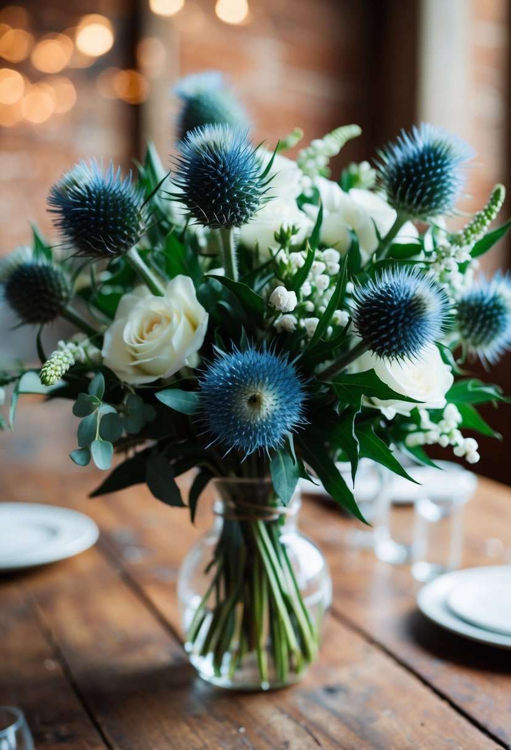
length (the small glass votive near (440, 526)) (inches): 5
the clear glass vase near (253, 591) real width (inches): 5
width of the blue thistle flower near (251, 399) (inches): 3
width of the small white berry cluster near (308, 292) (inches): 2
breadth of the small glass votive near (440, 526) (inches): 2
